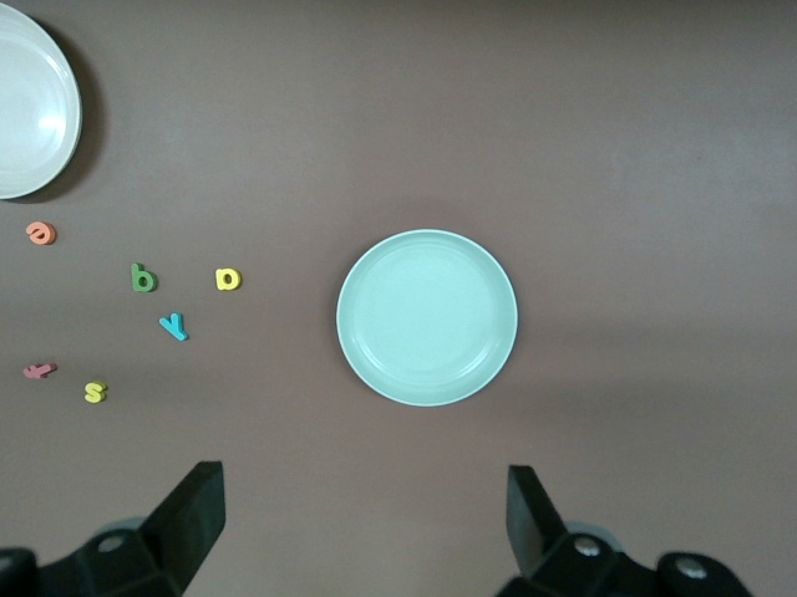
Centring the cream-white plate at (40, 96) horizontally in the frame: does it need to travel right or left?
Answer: right
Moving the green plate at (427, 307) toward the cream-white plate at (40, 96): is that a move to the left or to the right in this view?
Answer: left
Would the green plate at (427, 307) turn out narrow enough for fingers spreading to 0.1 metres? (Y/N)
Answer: N
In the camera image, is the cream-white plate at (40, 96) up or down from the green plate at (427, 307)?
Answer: up
